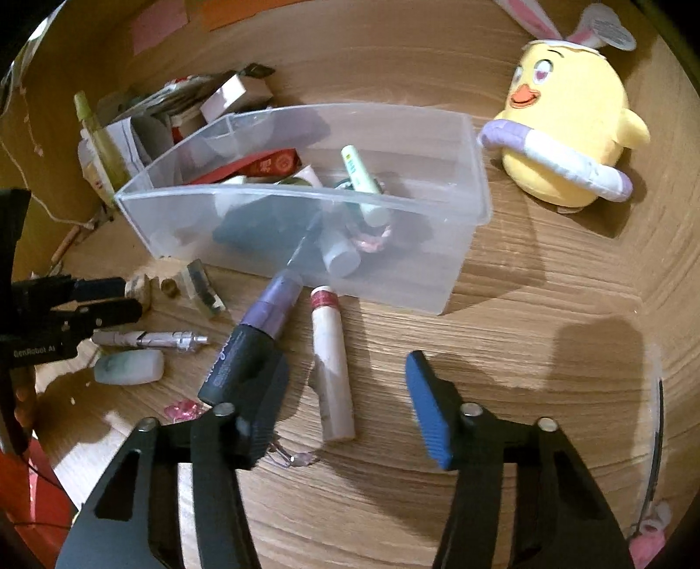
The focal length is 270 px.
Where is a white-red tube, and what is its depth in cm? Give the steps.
Pixel: (330, 372)
Edges: (315, 366), (346, 362)
Apparent size = sqrt((346 - 315)^2 + (366 - 362)^2) = 31 px
Physical size ≈ 1.5 cm
Distance = focal length * physical size / apparent size = 270 * 1.5 / 31 = 13.1 cm
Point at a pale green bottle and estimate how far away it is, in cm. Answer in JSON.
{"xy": [129, 368], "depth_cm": 12.7}
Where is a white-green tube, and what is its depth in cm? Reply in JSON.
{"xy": [363, 184], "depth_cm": 17.4}
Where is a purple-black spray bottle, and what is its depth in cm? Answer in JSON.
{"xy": [258, 333], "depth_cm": 12.8}
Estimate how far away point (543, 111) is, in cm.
13.4
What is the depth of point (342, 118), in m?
0.213
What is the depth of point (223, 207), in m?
0.130
